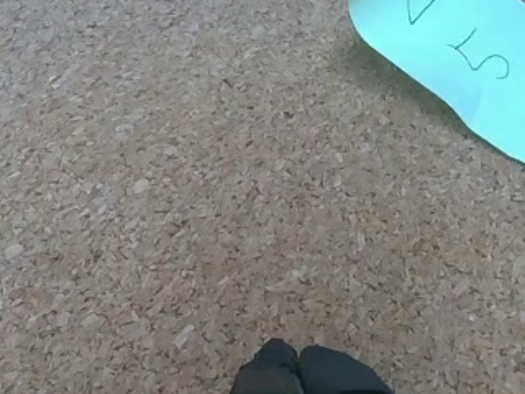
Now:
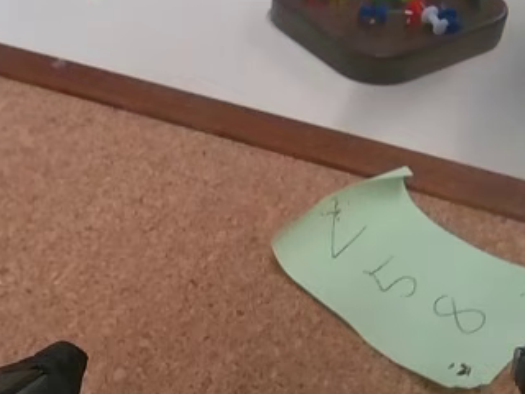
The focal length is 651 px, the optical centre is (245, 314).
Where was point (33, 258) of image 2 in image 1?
[24, 60]
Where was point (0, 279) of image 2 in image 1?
out of view
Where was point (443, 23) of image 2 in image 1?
out of view
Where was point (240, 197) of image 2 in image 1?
out of view
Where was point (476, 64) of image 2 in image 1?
out of view
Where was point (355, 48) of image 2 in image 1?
out of view
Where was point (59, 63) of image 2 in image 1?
out of view
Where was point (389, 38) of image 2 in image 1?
out of view
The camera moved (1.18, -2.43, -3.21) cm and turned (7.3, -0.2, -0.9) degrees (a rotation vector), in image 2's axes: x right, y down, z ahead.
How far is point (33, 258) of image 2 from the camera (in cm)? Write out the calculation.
Match in image 1: (24, 60)
Lens distortion: small
Corrected for the turn = (24, 60) rotated by (-7.3, 0.2, 0.9) degrees = (39, 149)
Shift in y = 149 − 258 = -109 px
Pixels from centre = 149 − 314 = -165 px
Depth = (focal length × move down − pixels from centre × move ahead) / shift = (651 × (-2.43) − (-165) × (-3.21)) / (-109) = (-1581.93 − 529.65) / (-109) = -2111.58 / (-109) = 19.4 cm
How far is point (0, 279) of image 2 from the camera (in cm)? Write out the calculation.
Match in image 1: out of view, so can't triangulate
Estimated depth ≈ 18.3 cm
